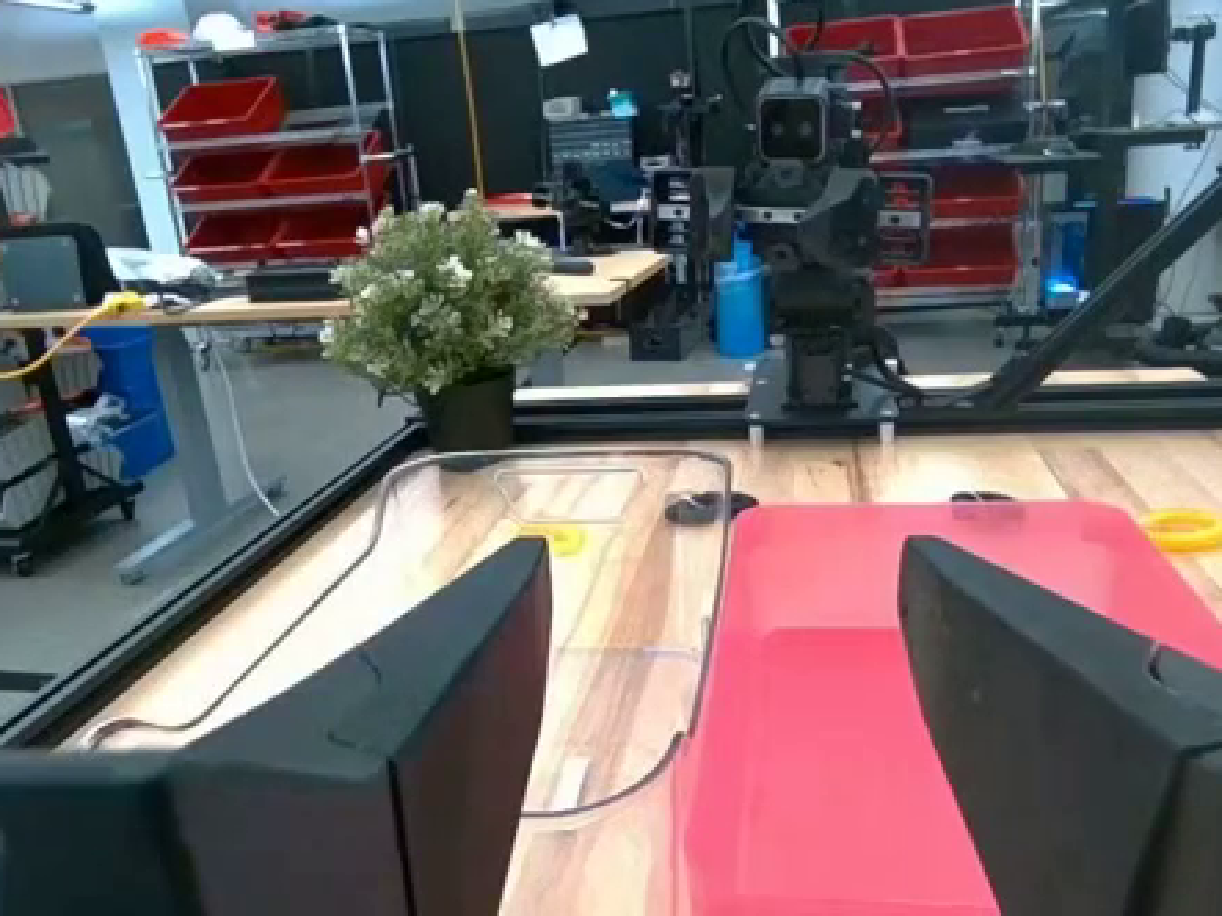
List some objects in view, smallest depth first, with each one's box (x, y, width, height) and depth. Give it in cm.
1. potted plant: [323, 190, 254, 262], 67.8 cm
2. red storage bin: [902, 6, 127, 71], 413.2 cm
3. red storage bin: [932, 166, 91, 52], 421.5 cm
4. metal shelving rack: [138, 25, 281, 226], 459.7 cm
5. red storage bin: [160, 77, 127, 64], 461.2 cm
6. red storage bin: [262, 132, 119, 64], 463.5 cm
7. red storage bin: [273, 204, 97, 55], 465.0 cm
8. red storage bin: [185, 212, 96, 50], 468.2 cm
9. red storage bin: [174, 152, 102, 49], 470.0 cm

